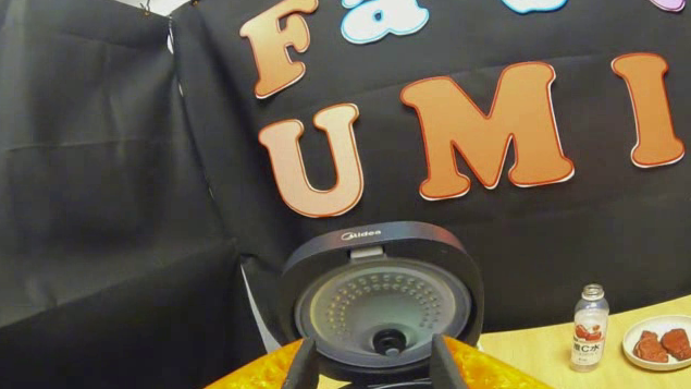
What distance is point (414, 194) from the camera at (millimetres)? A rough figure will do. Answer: Around 842 millimetres
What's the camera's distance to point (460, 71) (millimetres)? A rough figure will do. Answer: Around 744 millimetres
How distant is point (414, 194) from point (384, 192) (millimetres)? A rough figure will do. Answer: Around 78 millimetres
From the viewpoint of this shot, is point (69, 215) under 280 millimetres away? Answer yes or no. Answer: No
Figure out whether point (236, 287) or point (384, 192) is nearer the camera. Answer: Point (384, 192)
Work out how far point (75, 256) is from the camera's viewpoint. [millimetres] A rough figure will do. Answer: Around 615 millimetres
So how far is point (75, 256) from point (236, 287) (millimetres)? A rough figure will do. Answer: Around 565 millimetres
